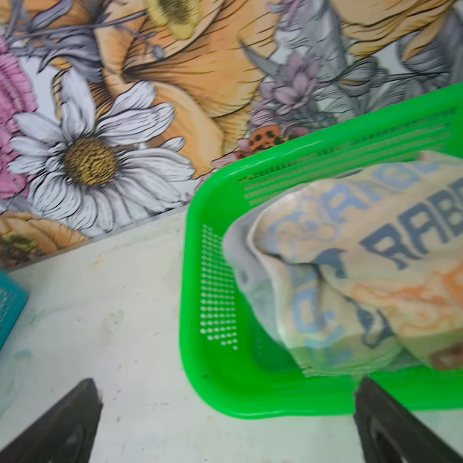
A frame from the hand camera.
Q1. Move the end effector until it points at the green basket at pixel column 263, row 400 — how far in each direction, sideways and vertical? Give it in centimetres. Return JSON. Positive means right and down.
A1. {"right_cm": 3.0, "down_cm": 9.9}

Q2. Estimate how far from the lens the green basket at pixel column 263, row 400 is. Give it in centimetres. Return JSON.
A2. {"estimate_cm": 19.7}

